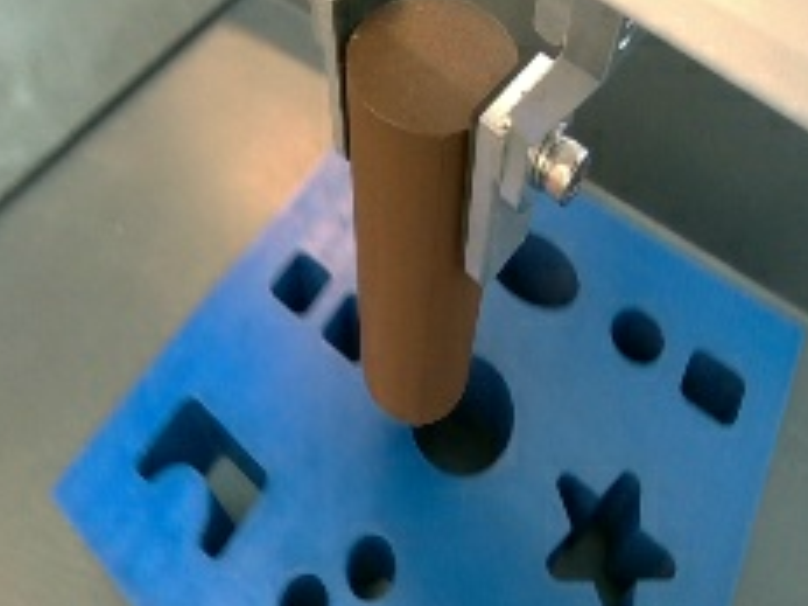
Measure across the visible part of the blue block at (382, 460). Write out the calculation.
Physical size ≈ 24.5 cm
Opposite edges: (134, 392), (738, 558)
Size in pixels = √((738 − 134)² + (558 − 392)²) = 626 px
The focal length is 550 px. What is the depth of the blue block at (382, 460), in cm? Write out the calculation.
Depth = focal length × physical size ÷ size in pixels = 550 × 24.5 ÷ 626 = 21.5 cm
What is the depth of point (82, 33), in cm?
38.9
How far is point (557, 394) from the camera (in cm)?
22.8
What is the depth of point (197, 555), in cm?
20.5
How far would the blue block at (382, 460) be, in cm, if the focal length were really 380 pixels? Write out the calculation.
Depth = focal length × physical size ÷ size in pixels = 380 × 24.5 ÷ 626 = 14.9 cm
